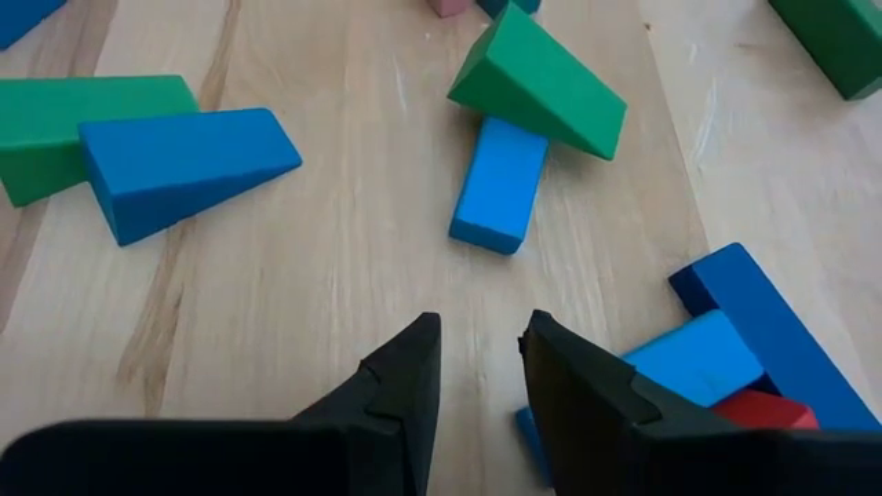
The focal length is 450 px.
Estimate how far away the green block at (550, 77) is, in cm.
16.2
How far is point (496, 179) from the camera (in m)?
0.15
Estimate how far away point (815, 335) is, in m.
0.16
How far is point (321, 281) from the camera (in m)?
0.15
